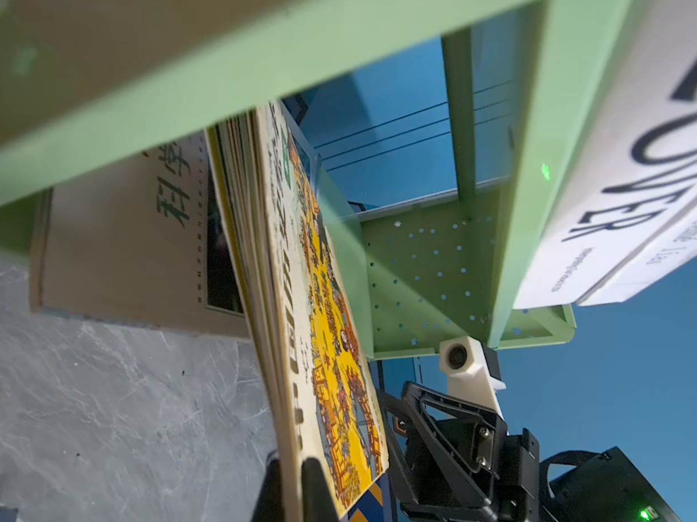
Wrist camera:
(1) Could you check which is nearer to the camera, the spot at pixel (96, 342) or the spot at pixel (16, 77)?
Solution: spot at pixel (16, 77)
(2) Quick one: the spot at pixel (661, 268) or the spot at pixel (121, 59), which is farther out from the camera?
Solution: spot at pixel (661, 268)
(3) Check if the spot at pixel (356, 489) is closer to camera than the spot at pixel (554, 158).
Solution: no
